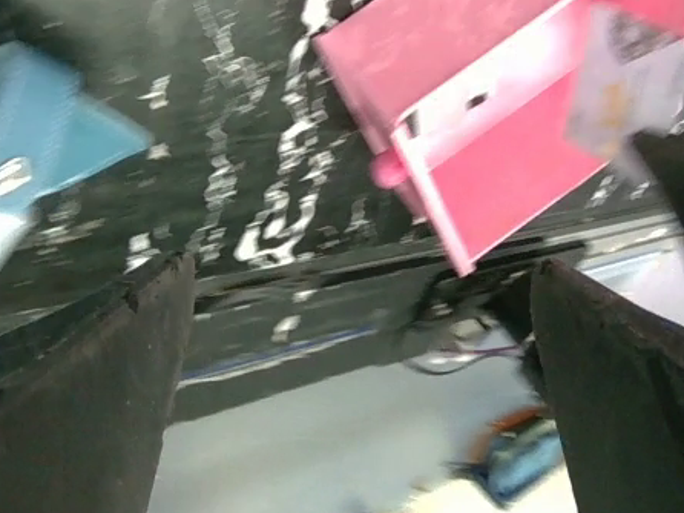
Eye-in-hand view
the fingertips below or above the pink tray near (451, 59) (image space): below
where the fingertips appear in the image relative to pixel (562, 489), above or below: above
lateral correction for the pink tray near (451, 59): right 3.7 centimeters
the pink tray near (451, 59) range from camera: 28.0 centimeters
